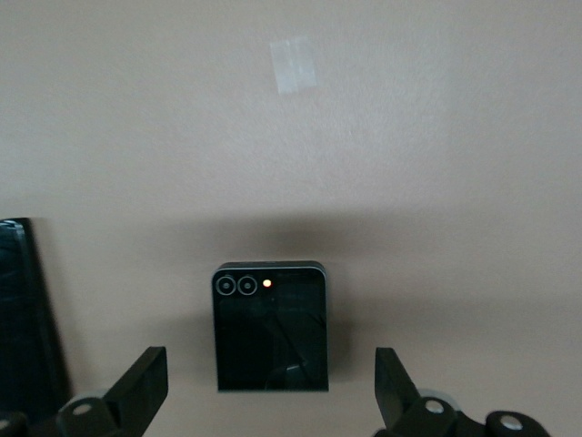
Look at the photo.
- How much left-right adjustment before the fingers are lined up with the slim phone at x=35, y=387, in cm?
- left by 16 cm
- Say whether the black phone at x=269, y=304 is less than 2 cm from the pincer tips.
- no
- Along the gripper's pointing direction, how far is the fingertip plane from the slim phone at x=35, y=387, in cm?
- 7 cm
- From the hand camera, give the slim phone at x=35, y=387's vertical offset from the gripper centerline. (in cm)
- down by 6 cm
